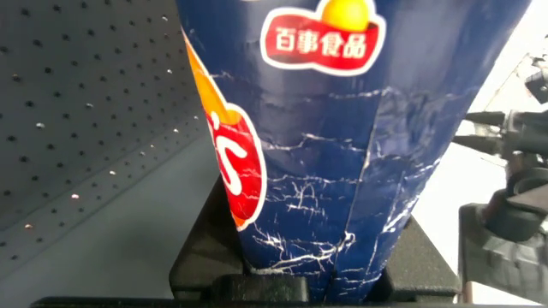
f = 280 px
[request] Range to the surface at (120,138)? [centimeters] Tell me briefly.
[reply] 36.2 centimeters.
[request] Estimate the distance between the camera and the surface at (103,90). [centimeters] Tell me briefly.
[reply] Somewhere near 31.8 centimeters.
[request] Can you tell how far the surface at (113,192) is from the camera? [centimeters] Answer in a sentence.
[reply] The camera is 38.3 centimeters from the surface at (113,192).
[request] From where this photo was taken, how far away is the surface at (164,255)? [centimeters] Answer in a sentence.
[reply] The surface at (164,255) sits about 33.6 centimeters away.
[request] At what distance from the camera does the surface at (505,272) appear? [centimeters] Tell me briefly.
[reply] About 45.2 centimeters.
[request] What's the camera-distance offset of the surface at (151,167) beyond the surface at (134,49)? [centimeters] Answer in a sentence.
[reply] The surface at (151,167) is farther by 9.2 centimeters.
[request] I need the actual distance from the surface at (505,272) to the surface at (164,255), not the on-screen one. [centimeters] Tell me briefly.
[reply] Roughly 51.9 centimeters in a straight line.
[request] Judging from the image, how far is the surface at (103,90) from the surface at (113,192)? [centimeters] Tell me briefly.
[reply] ~14.2 centimeters
